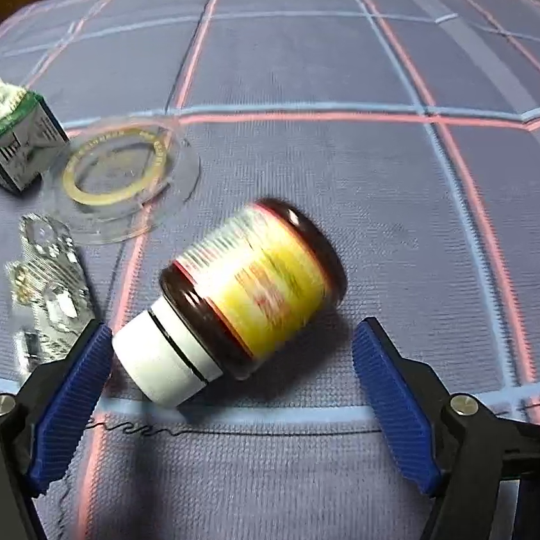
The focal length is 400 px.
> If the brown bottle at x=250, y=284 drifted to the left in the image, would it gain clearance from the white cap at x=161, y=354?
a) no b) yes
a
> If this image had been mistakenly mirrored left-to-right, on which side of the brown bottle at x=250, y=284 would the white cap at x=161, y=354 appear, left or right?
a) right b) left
a
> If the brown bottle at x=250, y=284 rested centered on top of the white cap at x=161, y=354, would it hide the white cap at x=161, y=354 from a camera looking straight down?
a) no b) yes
b
